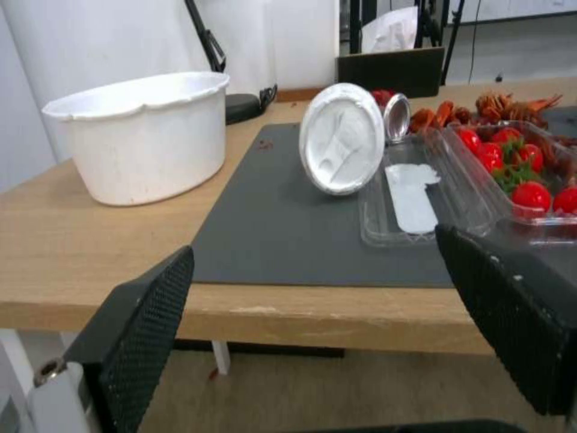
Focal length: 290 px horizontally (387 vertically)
Q1. Can you tell how far the spot at 405,210 is from the camera in inches?
A1. 11.0

Q2. Can you tell how far the spot at 77,162 is from the camera in inches?
A2. 13.8

Q3. Can you tell how far the spot at 505,227 is from the camera in inches?
A3. 9.0

Q4. Can you tell how far the spot at 518,17 is from the camera in inches?
A4. 85.1

Q5. Can you tell how far the spot at 430,406 is from the camera in inches?
A5. 36.9

Q6. Can you tell how far the spot at 553,56 is from the camera in inches?
A6. 93.8

Q7. what depth is the spot at 183,258 at
[inches]
A7. 4.2

